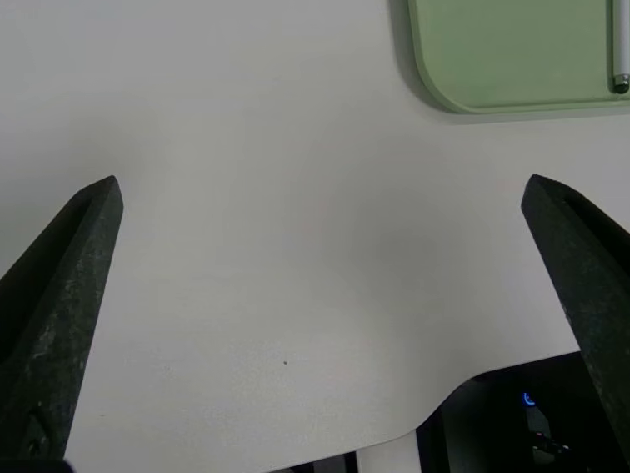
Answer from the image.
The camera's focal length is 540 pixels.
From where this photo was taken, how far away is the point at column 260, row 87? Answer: 26.8 cm
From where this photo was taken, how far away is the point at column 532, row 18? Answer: 32.2 cm
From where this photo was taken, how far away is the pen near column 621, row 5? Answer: 33.9 cm
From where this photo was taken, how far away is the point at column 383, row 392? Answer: 28.8 cm
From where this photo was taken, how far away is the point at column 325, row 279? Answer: 27.8 cm
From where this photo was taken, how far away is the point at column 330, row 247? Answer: 27.9 cm
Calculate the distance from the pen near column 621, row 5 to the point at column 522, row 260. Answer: 17.4 cm
